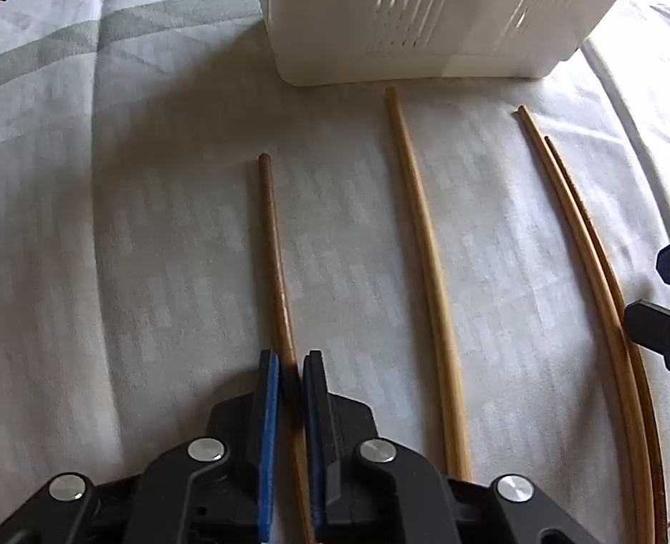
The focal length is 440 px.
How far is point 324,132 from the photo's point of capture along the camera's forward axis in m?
0.151

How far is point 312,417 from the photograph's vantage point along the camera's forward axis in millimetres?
94

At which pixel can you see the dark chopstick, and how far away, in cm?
[280,282], 13.4 cm

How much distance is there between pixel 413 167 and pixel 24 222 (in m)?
0.139

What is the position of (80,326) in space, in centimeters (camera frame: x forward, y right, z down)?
(12.1, -7.9, 1.8)

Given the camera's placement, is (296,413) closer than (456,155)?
Yes

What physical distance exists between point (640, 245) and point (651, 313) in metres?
0.047

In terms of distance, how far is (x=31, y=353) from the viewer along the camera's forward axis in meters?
0.116

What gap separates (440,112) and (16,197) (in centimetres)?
16.4

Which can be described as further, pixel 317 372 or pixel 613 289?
pixel 613 289

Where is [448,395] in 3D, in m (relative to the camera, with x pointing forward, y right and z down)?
(0.132, 0.036, 0.039)

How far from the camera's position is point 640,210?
6.57 inches

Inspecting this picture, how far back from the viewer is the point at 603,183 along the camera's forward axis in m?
0.167

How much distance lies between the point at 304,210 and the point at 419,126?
2.23 inches

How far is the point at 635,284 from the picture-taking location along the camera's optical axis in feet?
0.512

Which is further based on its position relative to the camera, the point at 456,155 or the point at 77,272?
the point at 456,155

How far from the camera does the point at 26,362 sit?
0.115 meters

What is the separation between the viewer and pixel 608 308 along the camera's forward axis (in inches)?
5.79
